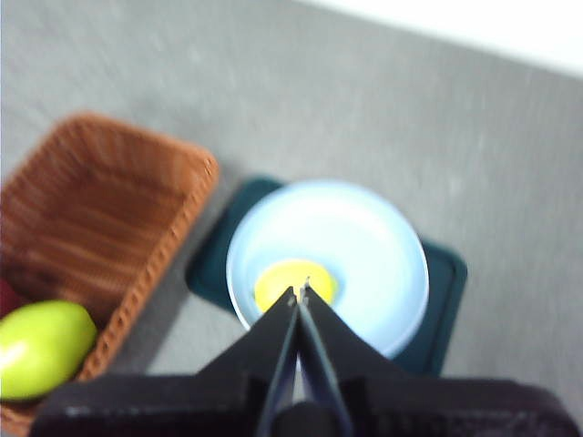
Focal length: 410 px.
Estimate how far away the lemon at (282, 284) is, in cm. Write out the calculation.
Physical span: about 7.4 cm
Edges: (254, 288), (333, 278)
Apparent span = sqrt((333 - 254)^2 + (288 - 278)^2) = 80 px
Depth = focal length * physical span / apparent span = 410 * 7.4 / 80 = 37.9 cm
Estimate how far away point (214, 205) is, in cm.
48.1
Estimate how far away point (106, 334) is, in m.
0.336
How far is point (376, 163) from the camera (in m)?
0.522
